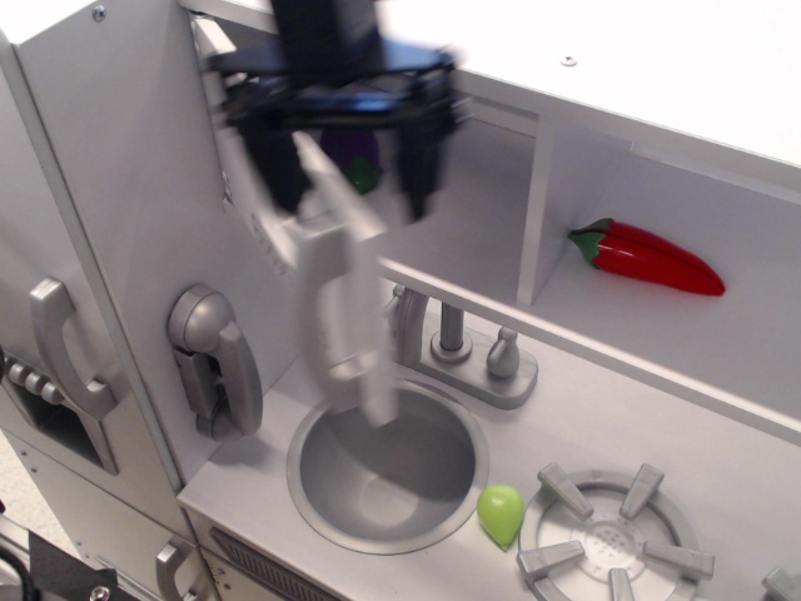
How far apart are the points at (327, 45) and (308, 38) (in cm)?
0.7
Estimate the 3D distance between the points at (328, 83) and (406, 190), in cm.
5.2
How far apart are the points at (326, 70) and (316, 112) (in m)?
0.024
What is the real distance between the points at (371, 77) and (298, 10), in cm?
3.4
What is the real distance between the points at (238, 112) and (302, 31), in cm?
4.7
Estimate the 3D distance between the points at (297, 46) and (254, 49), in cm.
3.6
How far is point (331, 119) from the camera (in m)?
0.303
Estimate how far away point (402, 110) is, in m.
0.291
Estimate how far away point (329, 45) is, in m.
0.273
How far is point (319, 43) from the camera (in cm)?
27.4
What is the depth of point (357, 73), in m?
0.279
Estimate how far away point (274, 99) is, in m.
0.311
